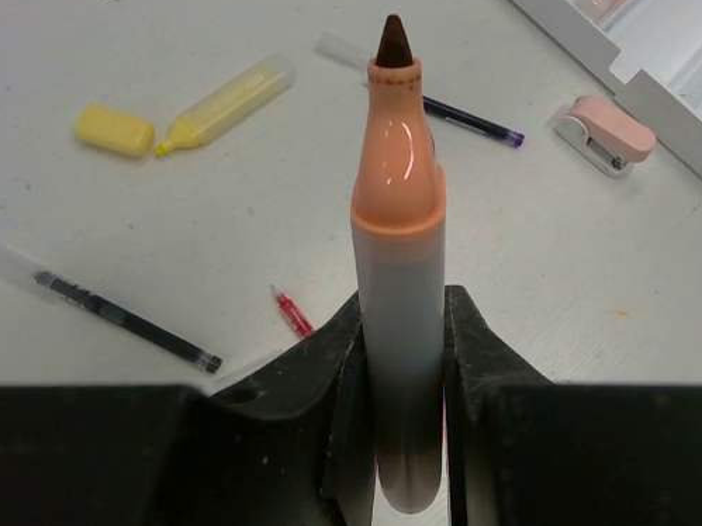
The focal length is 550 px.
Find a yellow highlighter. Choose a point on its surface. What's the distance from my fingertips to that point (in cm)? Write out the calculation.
Where the fingertips would meet: pixel (415, 296), depth ~ 14.9 cm
Yellow highlighter: pixel (269, 78), depth ~ 36.9 cm
Forward = object depth - fingertip depth = 36.9 - 14.9 = 22.0 cm
Right of the fingertips ~ -10.6 cm
Down from the fingertips ~ -12.2 cm
Total distance = sqrt(forward**2 + right**2 + down**2) = sqrt(22.0**2 + (-10.6)**2 + (-12.2)**2) = 27.3 cm
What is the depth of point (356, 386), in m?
0.08
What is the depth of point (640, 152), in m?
0.38
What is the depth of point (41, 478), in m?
0.03
